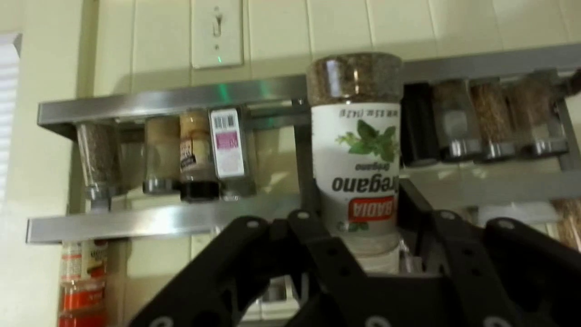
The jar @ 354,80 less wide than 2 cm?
no

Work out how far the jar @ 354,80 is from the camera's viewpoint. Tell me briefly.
Roughly 13.9 cm.

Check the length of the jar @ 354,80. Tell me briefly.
Looks like 8.6 cm.

